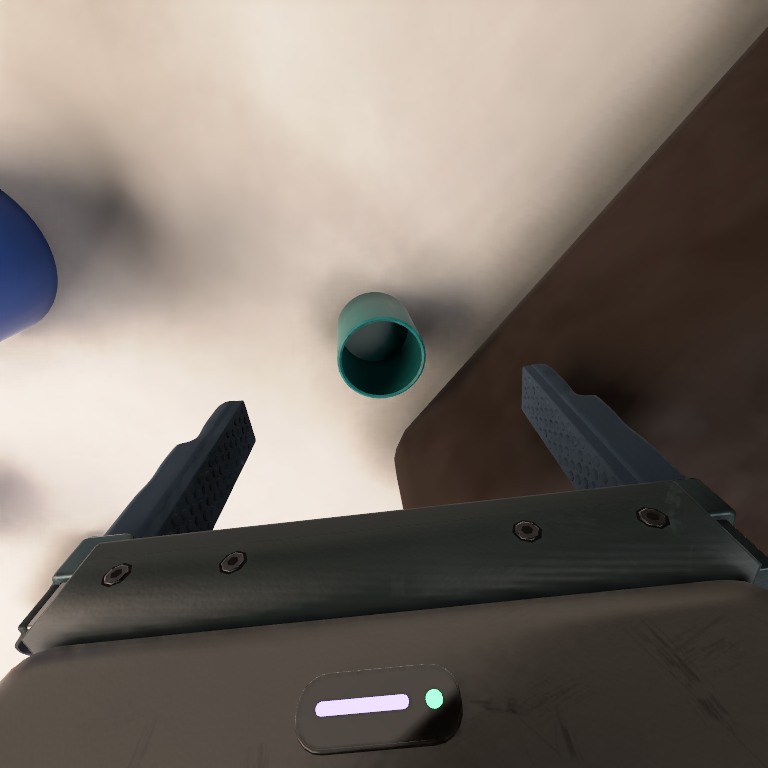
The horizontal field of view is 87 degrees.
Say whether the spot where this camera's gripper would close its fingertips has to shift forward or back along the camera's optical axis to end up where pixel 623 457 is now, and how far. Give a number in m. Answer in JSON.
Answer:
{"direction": "back", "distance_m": 0.064}

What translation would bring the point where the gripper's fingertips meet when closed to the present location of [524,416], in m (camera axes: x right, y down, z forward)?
(0.062, 0.006, 0.013)

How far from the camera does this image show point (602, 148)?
0.742ft

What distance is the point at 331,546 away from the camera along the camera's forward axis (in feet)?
0.229

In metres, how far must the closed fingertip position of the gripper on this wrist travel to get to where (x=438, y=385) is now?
0.128

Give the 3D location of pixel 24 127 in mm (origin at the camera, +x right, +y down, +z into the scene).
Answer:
(-174, -124, 195)

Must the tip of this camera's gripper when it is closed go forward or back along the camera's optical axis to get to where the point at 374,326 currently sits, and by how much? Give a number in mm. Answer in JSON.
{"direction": "forward", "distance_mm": 94}

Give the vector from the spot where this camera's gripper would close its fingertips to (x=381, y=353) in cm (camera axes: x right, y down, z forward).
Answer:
(-0.2, -2.9, 10.3)

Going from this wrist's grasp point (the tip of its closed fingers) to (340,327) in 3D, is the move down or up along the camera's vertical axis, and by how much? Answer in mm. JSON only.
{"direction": "up", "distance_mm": 41}

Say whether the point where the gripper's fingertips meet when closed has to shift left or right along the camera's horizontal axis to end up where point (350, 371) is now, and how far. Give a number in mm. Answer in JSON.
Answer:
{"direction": "left", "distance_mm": 20}

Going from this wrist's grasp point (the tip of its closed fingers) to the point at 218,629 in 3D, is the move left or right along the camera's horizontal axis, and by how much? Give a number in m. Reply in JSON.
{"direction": "left", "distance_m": 0.025}

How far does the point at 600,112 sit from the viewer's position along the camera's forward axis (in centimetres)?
21.8

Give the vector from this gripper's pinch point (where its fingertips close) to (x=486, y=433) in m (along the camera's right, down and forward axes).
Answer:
(0.049, 0.015, 0.028)

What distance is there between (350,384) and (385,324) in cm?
5.7

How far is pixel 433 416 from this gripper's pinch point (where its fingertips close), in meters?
0.083

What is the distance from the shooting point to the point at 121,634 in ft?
0.199

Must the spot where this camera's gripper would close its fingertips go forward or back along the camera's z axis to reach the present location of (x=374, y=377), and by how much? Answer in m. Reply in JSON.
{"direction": "forward", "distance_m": 0.082}

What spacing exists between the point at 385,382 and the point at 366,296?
0.053m

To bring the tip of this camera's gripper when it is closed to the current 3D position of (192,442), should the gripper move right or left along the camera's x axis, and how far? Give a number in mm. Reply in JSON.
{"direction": "left", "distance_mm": 64}

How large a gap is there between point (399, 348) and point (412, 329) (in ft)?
0.186
